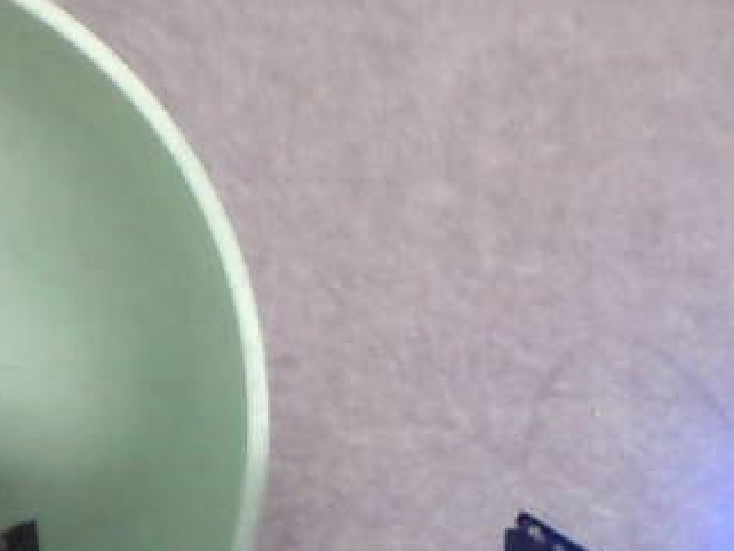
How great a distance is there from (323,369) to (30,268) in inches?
3.42

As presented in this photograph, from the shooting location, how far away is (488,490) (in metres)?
0.26

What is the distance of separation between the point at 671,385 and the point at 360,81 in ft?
0.38

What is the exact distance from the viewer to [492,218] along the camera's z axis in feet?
0.92

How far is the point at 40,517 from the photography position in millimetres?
206

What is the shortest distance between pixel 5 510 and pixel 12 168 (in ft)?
0.24

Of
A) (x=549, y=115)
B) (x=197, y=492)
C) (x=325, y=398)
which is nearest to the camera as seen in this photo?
(x=197, y=492)

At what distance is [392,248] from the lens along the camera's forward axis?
0.28 meters

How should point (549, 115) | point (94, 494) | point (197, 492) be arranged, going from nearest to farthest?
point (197, 492) → point (94, 494) → point (549, 115)

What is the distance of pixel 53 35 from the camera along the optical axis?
0.17m

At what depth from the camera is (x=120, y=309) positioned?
0.649 feet

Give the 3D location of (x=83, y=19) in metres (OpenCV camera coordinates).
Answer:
(-0.077, -0.069, 0.281)

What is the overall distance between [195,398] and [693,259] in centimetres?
15.6

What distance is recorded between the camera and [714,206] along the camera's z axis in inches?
11.31

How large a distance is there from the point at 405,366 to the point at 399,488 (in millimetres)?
31

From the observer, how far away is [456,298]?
274 mm

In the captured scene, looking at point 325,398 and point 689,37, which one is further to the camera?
point 689,37

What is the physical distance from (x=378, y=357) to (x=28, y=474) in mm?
96

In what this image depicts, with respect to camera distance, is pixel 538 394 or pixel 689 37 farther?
pixel 689 37

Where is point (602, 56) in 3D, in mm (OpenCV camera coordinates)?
(63, -59, 295)

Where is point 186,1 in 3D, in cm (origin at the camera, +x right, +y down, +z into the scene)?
(-4.9, -7.5, 28.5)

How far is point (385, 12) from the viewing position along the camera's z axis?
0.29 meters

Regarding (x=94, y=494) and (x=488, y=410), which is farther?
(x=488, y=410)
